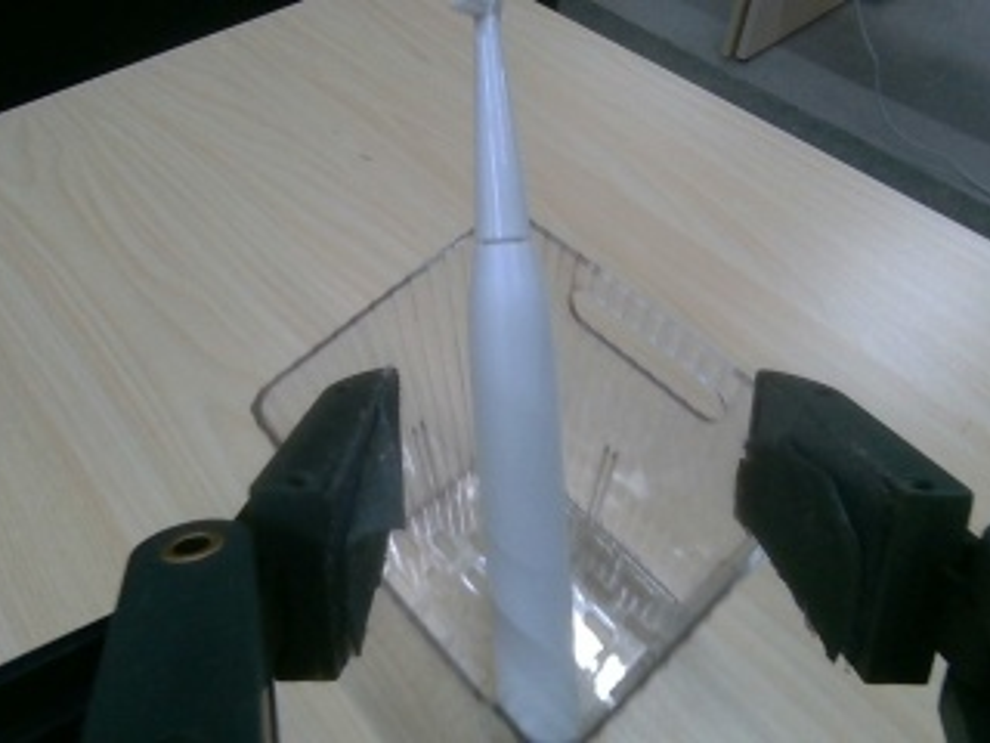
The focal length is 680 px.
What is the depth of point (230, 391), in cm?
29.5
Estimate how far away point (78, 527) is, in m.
0.257
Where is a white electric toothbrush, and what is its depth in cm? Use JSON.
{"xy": [515, 391], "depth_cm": 15.3}
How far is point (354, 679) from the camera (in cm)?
22.7
